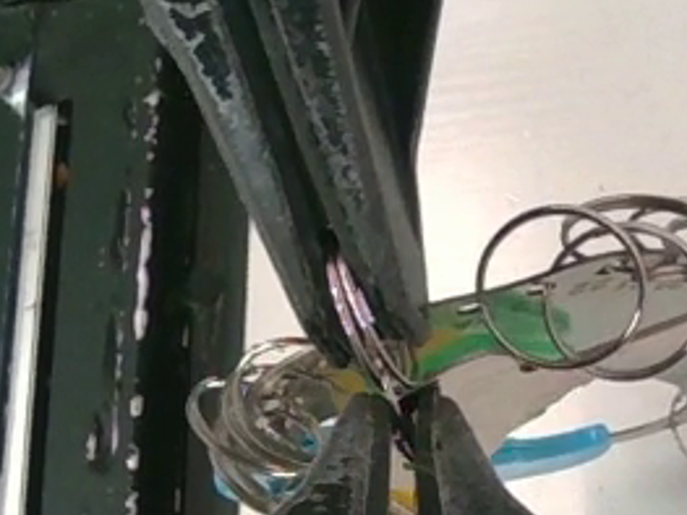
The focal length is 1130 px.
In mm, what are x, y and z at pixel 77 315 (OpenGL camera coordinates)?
(-94, -21, -406)

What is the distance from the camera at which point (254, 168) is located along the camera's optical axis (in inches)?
5.26

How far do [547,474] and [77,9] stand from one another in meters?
0.26

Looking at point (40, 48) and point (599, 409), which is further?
point (40, 48)

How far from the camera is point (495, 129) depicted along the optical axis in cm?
34.6

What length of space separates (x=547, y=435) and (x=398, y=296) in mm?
185

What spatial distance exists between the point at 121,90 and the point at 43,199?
50 mm

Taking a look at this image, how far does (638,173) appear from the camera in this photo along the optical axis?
1.046ft

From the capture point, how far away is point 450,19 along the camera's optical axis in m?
0.36

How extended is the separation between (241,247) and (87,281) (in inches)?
2.36

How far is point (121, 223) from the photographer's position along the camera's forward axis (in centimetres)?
40.7

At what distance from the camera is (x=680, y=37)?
323mm

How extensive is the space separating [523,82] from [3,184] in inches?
8.17

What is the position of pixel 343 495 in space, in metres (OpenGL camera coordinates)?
(0.000, -0.022, -0.105)

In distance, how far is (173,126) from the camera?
0.41 meters

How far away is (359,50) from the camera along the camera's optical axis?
14.4 cm

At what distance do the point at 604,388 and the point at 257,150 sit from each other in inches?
7.94

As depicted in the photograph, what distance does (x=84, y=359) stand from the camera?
1.310ft

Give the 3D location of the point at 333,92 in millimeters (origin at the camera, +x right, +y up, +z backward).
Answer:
(-1, 19, -130)
